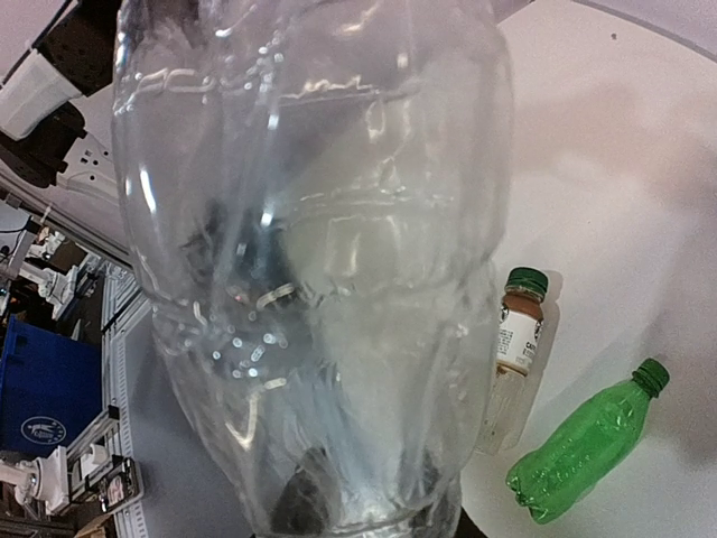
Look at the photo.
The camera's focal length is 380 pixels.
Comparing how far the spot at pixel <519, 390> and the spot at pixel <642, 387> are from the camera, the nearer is the spot at pixel <642, 387>.
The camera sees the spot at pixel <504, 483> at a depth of 29 cm.
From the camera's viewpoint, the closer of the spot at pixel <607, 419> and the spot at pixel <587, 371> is the spot at pixel <607, 419>.
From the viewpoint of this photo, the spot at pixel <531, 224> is 40 cm away.
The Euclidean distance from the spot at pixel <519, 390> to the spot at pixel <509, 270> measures 13 cm.
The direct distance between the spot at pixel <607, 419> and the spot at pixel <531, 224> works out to 23 cm.
